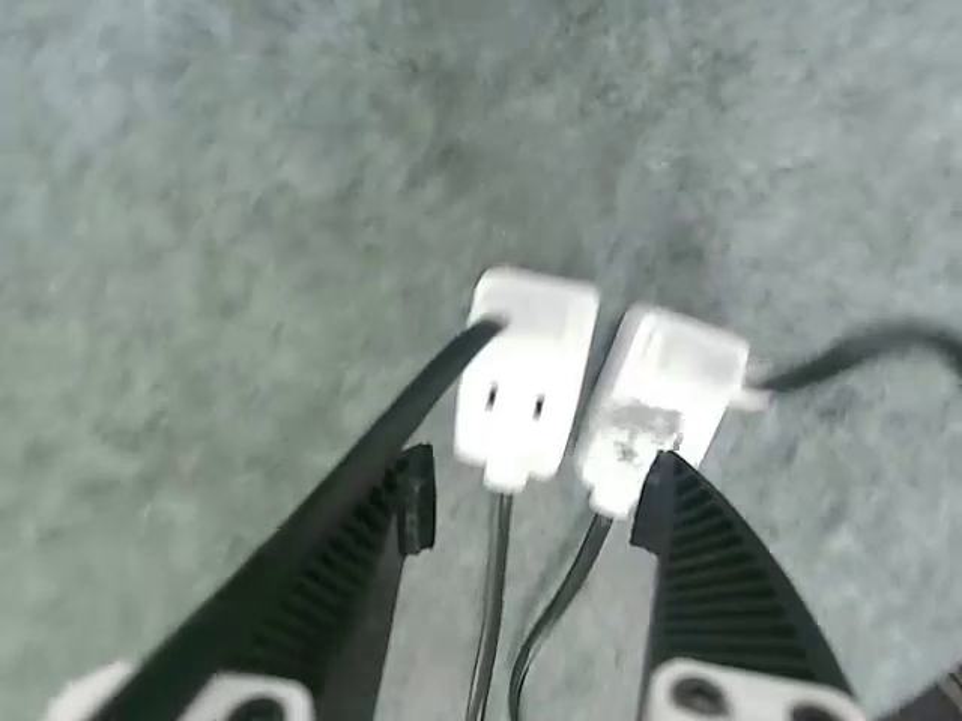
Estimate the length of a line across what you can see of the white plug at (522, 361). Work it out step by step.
Actual span ≈ 5.8 cm
Edge pixels: (496, 489), (541, 275)
Span in the image = sqrt((541 - 496)^2 + (489 - 275)^2) = 219 px
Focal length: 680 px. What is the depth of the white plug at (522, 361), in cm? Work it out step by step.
Depth = focal length * actual span / span in the image = 680 * 5.8 / 219 = 18.0 cm
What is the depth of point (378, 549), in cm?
10.1
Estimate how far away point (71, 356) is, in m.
0.18
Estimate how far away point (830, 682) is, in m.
0.08
